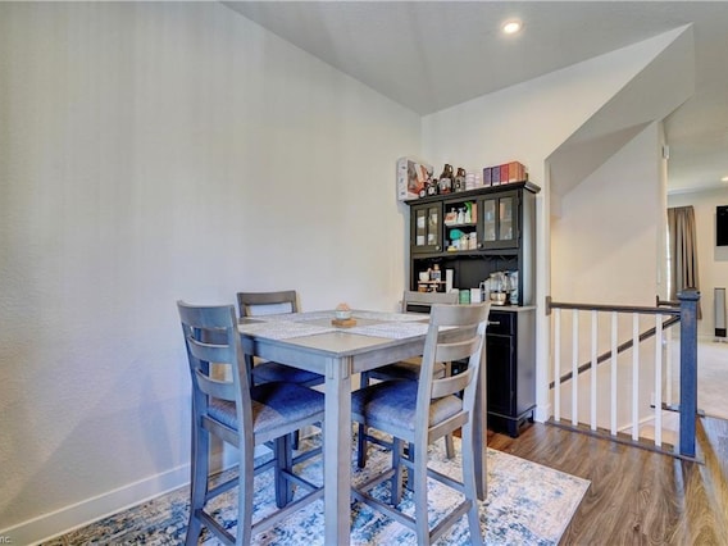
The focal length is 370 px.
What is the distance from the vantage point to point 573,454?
2.23m

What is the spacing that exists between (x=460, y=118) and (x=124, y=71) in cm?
258

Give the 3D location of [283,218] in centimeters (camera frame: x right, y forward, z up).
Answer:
(-52, 244, 36)

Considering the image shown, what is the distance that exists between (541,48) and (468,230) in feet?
4.54

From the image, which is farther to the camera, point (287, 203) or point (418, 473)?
point (287, 203)

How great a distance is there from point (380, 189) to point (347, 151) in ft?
1.47

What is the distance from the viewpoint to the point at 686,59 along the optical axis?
2543 millimetres

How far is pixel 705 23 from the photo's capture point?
7.28 ft

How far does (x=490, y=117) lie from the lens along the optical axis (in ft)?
10.3

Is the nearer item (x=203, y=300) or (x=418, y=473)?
(x=418, y=473)

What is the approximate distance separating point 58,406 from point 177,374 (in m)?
0.47

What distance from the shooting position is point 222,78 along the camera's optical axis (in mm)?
2154

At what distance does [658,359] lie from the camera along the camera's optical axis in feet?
7.32

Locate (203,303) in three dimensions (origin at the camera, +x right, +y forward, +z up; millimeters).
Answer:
(-878, 2053, -165)

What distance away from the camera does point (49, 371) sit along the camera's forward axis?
1585 millimetres

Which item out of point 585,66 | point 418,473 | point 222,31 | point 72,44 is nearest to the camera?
point 418,473

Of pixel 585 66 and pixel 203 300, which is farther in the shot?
pixel 585 66

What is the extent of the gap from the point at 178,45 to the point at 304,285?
4.98 ft

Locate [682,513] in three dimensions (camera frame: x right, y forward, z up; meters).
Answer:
(1.46, 1.64, -1.10)

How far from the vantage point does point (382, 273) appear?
3.19 m

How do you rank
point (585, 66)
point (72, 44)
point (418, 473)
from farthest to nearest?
point (585, 66), point (72, 44), point (418, 473)

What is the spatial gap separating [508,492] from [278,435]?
4.06ft

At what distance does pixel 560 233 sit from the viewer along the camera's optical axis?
391 cm
